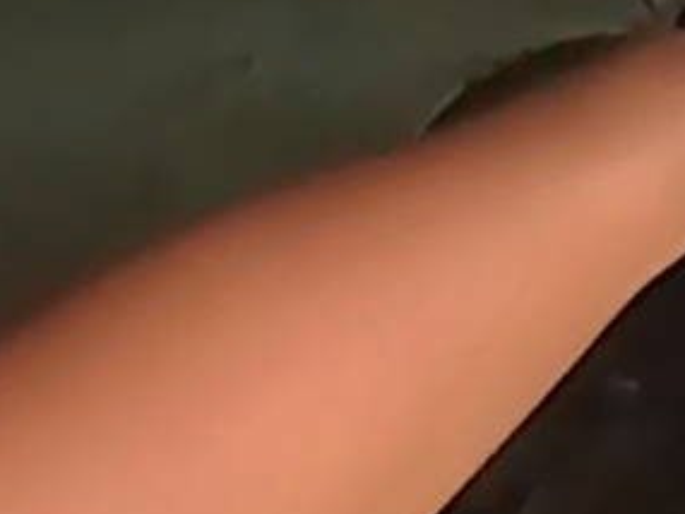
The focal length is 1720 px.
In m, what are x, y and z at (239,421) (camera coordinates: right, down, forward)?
(-0.018, 0.029, 0.314)

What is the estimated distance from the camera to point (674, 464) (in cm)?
57.3

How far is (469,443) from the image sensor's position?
37.0 centimetres

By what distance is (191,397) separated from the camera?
0.311 metres

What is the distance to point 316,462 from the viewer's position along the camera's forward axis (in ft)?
1.074

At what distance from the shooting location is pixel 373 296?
32.9 cm

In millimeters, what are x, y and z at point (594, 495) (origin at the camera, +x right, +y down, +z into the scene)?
(84, 81, 575)

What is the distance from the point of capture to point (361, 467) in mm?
338

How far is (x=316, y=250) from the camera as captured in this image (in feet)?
1.071

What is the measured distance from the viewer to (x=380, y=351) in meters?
0.331

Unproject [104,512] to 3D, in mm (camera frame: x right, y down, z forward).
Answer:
(-39, 43, 303)

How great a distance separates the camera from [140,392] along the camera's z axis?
0.308m
